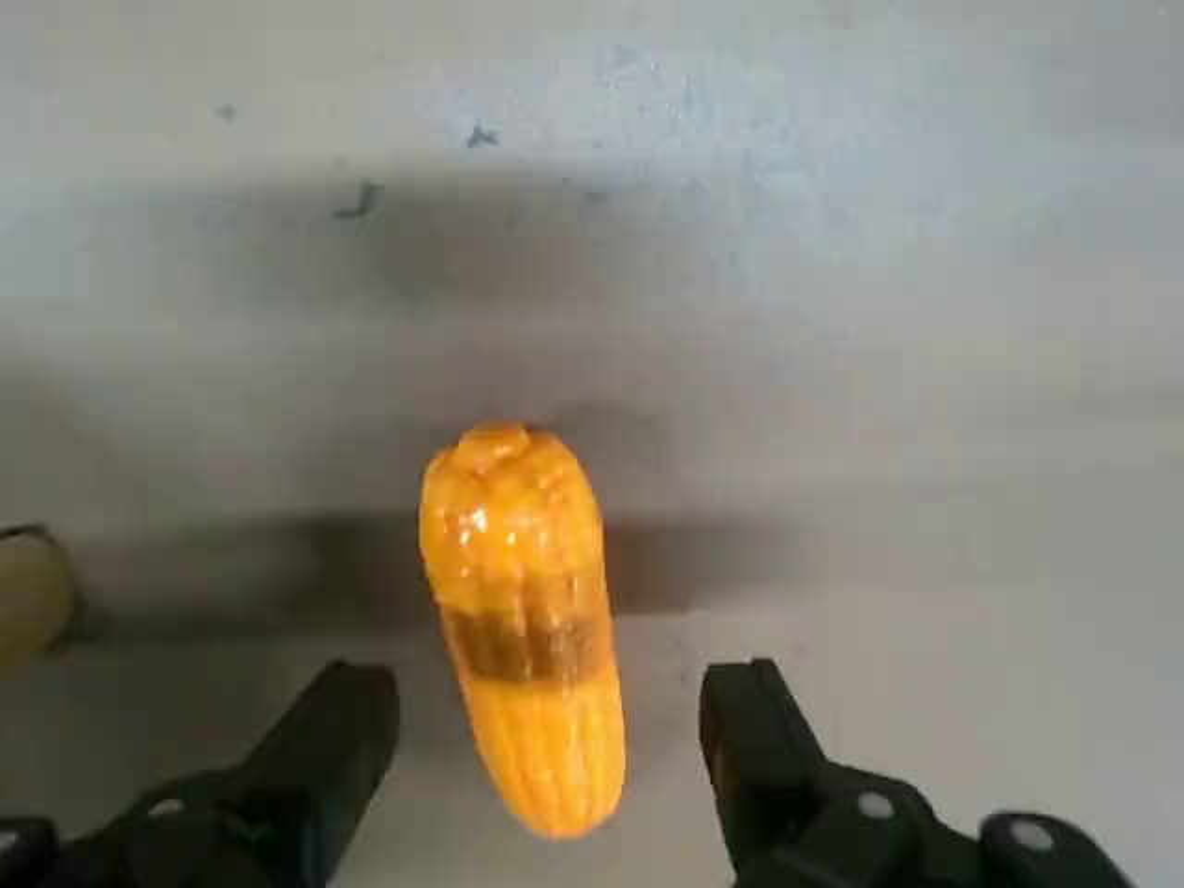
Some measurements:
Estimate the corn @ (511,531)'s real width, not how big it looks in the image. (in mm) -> Around 43 mm across.
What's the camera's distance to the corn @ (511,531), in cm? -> Somewhere near 16.7 cm.
